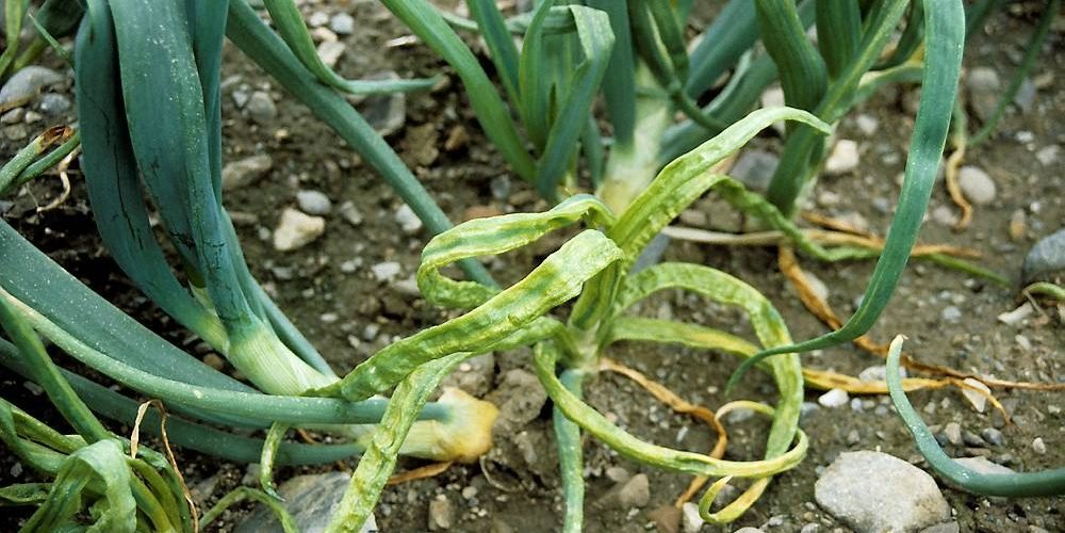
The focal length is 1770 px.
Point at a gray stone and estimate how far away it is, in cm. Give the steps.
Position in the image: (517, 401)
Edges: (503, 434), (529, 373)
Size in the image = sqrt((529 - 503)^2 + (434 - 373)^2) = 66 px
Actual size ≈ 3.8 cm
Distance from the camera = focal length * actual size / size in the image = 1770 * 3.8 / 66 = 101.9 cm
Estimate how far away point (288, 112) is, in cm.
112.9
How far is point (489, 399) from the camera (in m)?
1.024
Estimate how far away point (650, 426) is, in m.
1.020
